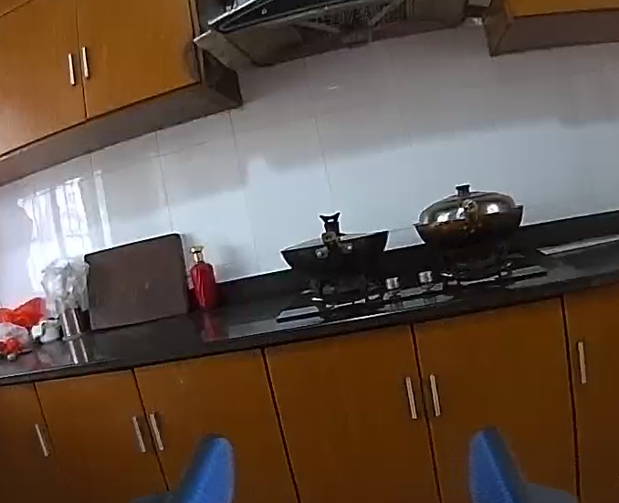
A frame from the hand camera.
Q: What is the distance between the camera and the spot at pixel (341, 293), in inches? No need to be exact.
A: It's about 61 in away.
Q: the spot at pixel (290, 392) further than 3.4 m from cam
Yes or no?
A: no
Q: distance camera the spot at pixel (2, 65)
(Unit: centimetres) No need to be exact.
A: Somewhere near 171 cm.
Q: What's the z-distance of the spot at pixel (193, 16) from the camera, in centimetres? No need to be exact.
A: Looks like 157 cm.
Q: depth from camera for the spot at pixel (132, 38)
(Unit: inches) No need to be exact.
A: Estimated at 63 in.
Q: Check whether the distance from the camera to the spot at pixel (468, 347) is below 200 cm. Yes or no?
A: yes
